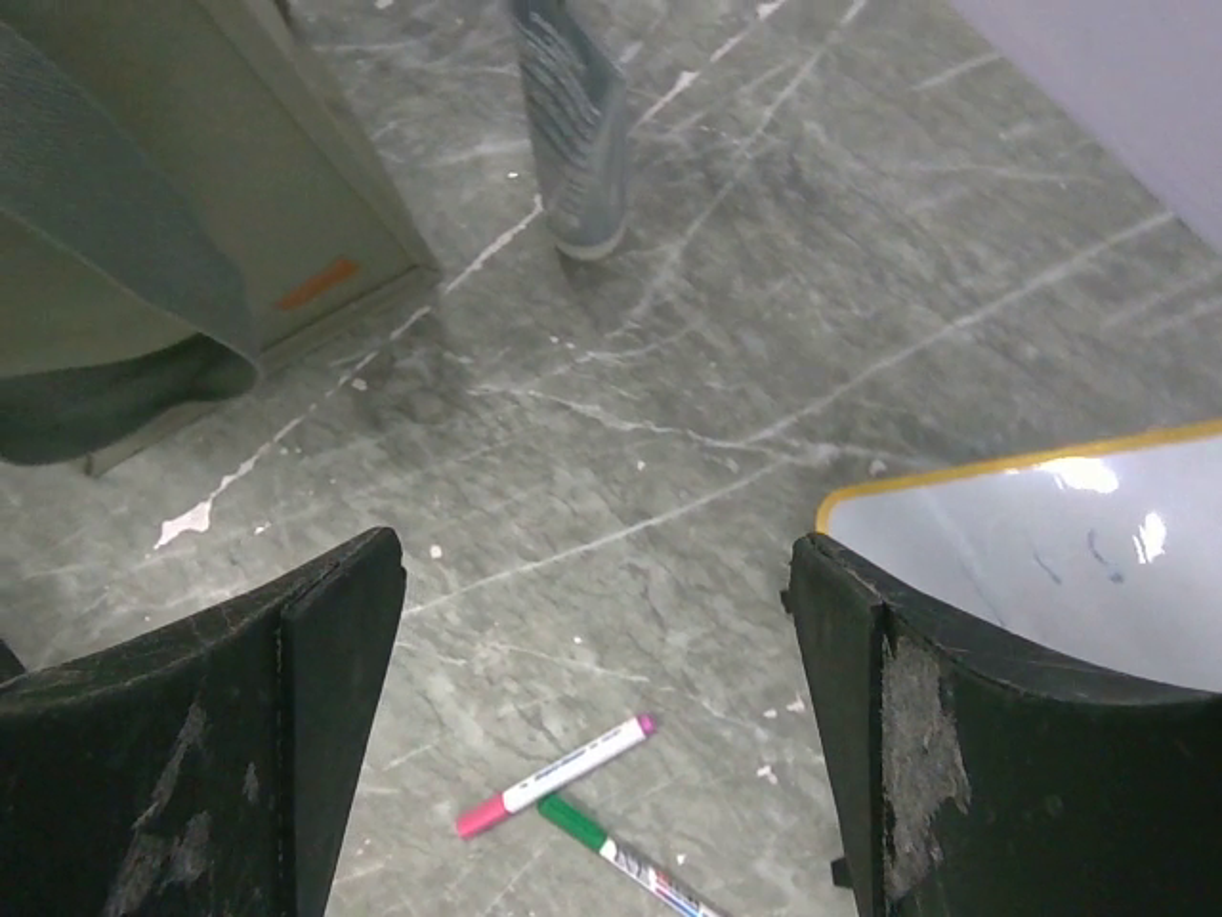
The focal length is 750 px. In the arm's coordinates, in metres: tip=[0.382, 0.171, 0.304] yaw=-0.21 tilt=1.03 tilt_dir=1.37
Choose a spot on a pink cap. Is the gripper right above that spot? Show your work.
Pink cap: pixel (485, 812)
Going straight down, the gripper lands at: (627, 554)
Offset right in the image ≈ -0.077 m
Offset up in the image ≈ -0.143 m
Image right, in the arm's axes = (cos(yaw), sin(yaw)) = (cos(-0.21), sin(-0.21)) = (0.978, -0.208)
Image up, in the arm's axes = (-sin(yaw), cos(yaw)) = (0.208, 0.978)
Move = offset right * image right + offset up * image up = -0.077 * (0.978, -0.208) + (-0.143) * (0.208, 0.978) = (-0.105, -0.124) m
New position = tip + move = (0.382, 0.171) + (-0.105, -0.124) = (0.277, 0.047) m
Distance to move = sqrt((-0.105)^2 + (-0.124)^2) = 0.162 m
Lined up (within 0.02 m)? 0.162 >= 0.02, so no
